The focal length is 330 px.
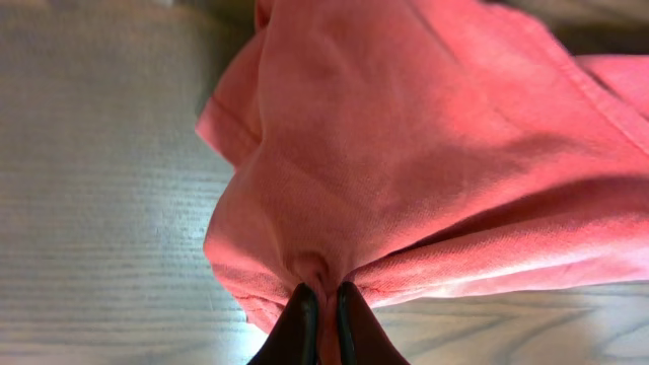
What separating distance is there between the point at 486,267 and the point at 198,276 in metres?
0.16

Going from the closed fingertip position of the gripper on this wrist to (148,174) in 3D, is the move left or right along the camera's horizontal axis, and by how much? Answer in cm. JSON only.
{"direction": "left", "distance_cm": 9.0}

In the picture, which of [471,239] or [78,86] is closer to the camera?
[78,86]

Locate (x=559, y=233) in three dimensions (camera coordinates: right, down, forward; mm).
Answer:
(132, 29, 186)

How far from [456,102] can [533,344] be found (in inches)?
8.92

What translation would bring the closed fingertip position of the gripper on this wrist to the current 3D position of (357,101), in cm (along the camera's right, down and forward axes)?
(1.5, -7.1, 5.8)

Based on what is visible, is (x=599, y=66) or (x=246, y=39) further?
(x=599, y=66)

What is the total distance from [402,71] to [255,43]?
0.232 ft

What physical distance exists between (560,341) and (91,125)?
1.210 feet

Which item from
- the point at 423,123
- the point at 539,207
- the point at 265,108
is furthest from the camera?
the point at 539,207

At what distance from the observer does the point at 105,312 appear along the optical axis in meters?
0.18

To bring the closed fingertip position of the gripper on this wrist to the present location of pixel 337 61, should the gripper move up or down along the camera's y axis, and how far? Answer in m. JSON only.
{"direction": "up", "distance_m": 0.089}

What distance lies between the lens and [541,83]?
0.587 feet

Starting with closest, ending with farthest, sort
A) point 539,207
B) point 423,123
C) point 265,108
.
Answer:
point 265,108, point 423,123, point 539,207

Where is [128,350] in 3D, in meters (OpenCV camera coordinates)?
(-0.118, 0.099, 0.193)

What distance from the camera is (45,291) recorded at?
172 millimetres

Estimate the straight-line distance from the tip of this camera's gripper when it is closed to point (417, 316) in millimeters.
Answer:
164

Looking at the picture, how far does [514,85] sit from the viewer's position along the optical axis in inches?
6.93

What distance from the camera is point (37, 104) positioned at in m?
0.15

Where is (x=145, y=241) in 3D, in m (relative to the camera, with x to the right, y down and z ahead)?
(-0.098, 0.032, 0.176)

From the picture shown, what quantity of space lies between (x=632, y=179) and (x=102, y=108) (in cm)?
30.2

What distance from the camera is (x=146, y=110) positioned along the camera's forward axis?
15.8 cm

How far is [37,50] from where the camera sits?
142 mm

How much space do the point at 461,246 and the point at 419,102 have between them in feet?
0.26

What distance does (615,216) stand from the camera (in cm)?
19.4

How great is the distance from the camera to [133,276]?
0.18 meters

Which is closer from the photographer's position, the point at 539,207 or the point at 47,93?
the point at 47,93
